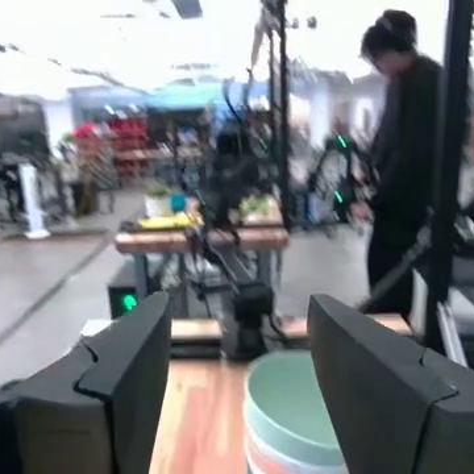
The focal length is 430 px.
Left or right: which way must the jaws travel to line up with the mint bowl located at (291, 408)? right
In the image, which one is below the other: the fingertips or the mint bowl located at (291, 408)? the mint bowl located at (291, 408)
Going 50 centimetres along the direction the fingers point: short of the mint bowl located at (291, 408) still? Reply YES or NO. NO
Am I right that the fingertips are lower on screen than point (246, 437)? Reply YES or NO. NO
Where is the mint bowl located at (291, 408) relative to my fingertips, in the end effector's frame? 8.0 centimetres to the right, 27.5 centimetres down and 27.7 centimetres forward
